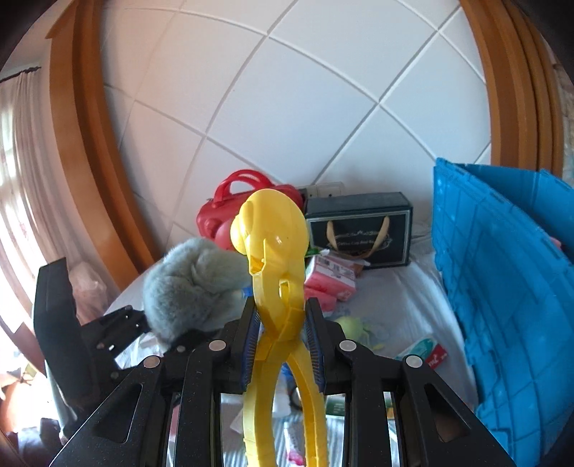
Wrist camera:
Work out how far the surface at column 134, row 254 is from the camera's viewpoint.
909 mm

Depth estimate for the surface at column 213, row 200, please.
565 mm

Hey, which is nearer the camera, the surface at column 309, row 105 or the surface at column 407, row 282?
the surface at column 407, row 282

